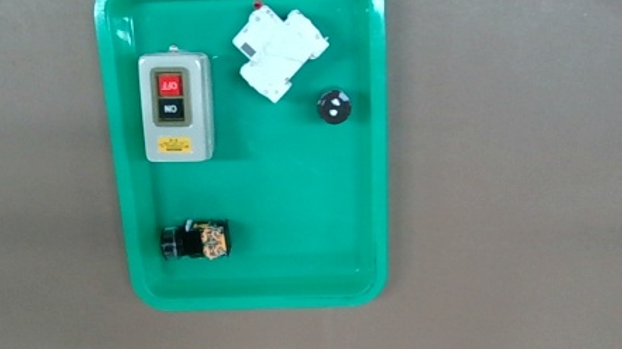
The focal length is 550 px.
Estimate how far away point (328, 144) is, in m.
0.548
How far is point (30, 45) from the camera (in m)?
0.530
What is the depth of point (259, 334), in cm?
61.0
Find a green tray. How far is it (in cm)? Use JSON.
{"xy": [276, 259], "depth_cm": 58.3}
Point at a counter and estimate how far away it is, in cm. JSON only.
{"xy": [334, 106], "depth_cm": 48.7}
